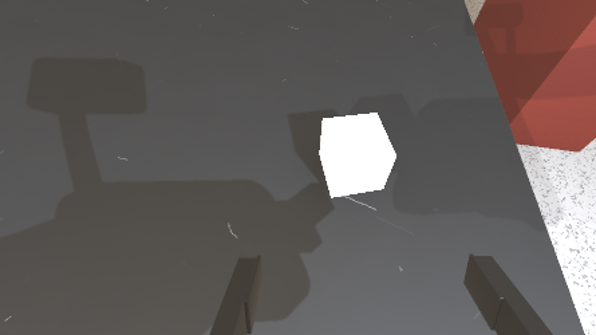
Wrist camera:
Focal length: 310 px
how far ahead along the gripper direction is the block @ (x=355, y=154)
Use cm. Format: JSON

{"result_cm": 9.9}

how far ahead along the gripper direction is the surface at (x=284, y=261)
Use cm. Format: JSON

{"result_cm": 6.9}

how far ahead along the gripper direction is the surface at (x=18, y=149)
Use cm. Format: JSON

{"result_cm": 13.7}

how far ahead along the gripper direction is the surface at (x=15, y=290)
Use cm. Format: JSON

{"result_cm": 4.8}

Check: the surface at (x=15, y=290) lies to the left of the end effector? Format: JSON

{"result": true}

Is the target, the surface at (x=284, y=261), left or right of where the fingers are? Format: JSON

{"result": "left"}

